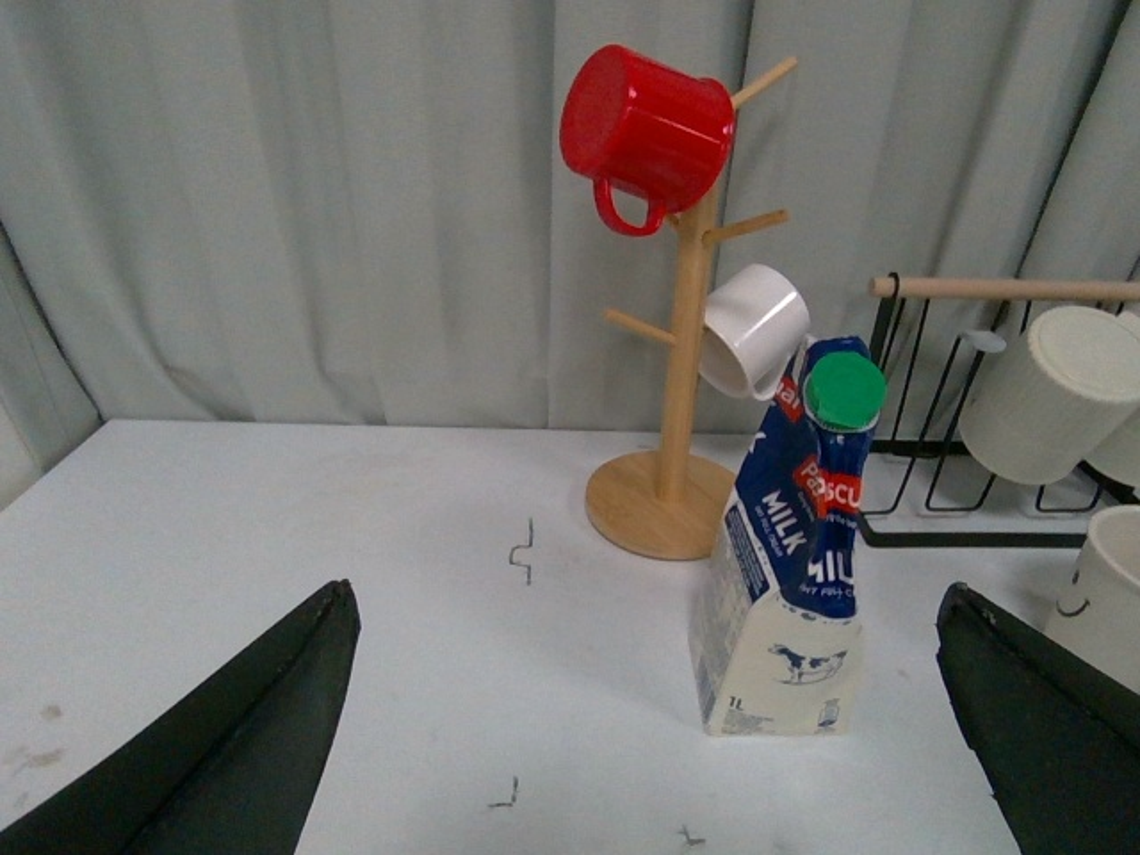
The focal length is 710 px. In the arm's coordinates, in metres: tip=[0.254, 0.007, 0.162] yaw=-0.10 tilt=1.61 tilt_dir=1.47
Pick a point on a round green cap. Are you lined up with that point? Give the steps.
Round green cap: at (845, 392)
Spot straight below the gripper: below the image
Error right in the image ≈ 0.101 m
Error up in the image ≈ 0.176 m
Image right, in the arm's axes = (cos(yaw), sin(yaw)) = (cos(-0.10), sin(-0.10)) = (0.995, -0.100)
Image up, in the arm's axes = (-sin(yaw), cos(yaw)) = (0.100, 0.995)
Move = error right × image right + error up × image up = 0.101 × (0.995, -0.100) + 0.176 × (0.100, 0.995) = (0.118, 0.165) m
New position = tip + move = (0.254, 0.007) + (0.118, 0.165) = (0.372, 0.172) m
Distance to move = √(0.118² + 0.165²) = 0.203 m
Lined up (within 0.02 m)? 0.203 ≥ 0.02, so no
